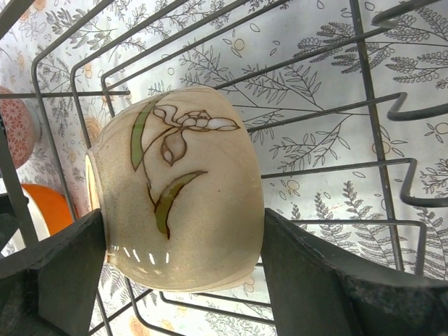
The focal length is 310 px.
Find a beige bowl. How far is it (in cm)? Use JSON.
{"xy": [179, 188], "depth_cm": 12.5}
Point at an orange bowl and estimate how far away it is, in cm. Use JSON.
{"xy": [48, 206], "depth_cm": 35.1}
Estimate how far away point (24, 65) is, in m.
0.387
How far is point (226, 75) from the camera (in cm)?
21.8
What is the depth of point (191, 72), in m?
0.235
